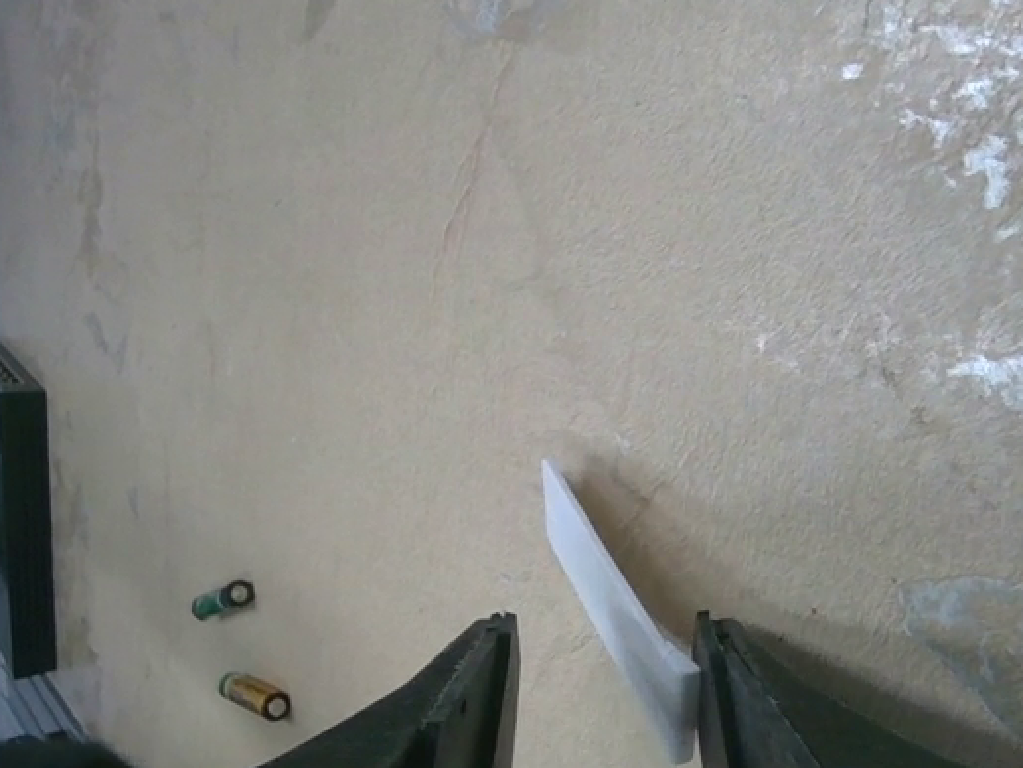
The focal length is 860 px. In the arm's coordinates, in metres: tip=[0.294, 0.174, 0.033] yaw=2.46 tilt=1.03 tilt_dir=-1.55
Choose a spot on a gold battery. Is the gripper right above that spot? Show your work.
Gold battery: at (243, 688)
Going straight down, the gripper lands at: (691, 588)
Offset right in the picture: about -0.208 m
Offset up in the picture: about -0.075 m
Picture right, in the arm's axes = (cos(yaw), sin(yaw)) = (cos(2.46), sin(2.46)) = (-0.777, 0.630)
Picture up, in the arm's axes = (-sin(yaw), cos(yaw)) = (-0.630, -0.777)
Move = offset right * picture right + offset up * picture up = -0.208 * (-0.777, 0.630) + (-0.075) * (-0.630, -0.777) = (0.209, -0.073) m
Goal = tip + move = (0.294, 0.174) + (0.209, -0.073) = (0.503, 0.101) m
Distance to move = sqrt(0.209^2 + (-0.073)^2) = 0.221 m
Lined up (within 0.02 m)? 0.221 >= 0.02, so no
